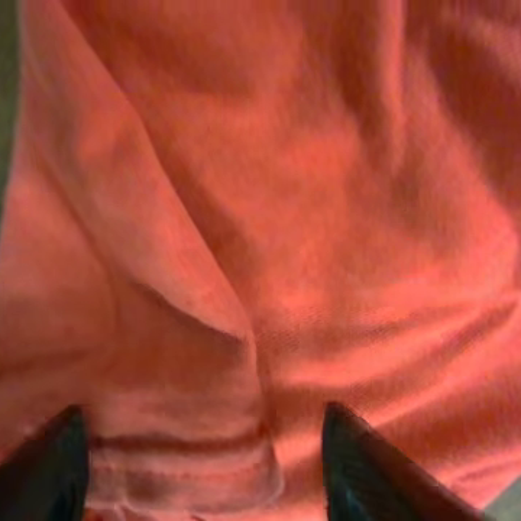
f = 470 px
fingertip approach offset of the red garment seen at column 337, row 209	24 mm
left-right and up-down from the gripper axis to the red garment seen at column 337, row 209	28 mm to the right, then 38 mm up
